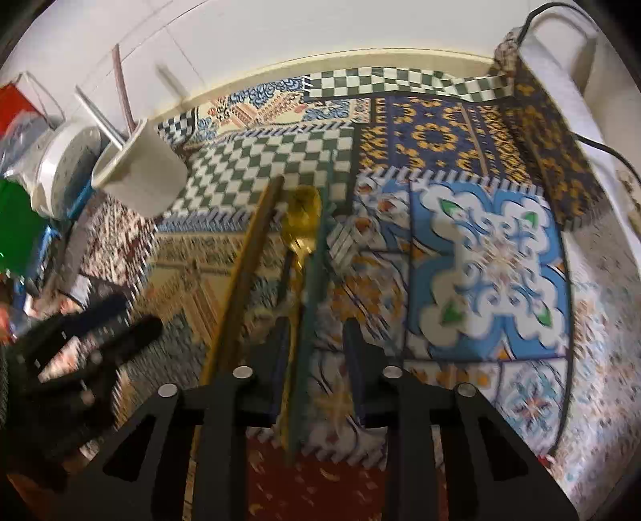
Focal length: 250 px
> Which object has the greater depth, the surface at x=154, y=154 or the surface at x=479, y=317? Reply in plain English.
The surface at x=154, y=154 is farther.
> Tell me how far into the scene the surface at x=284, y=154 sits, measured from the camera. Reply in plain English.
Close to 21.7 centimetres.
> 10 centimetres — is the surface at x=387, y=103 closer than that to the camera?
no
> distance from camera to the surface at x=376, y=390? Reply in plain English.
Looks like 7.1 centimetres.
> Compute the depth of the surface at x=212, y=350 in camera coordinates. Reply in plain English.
The depth is 15.8 centimetres.
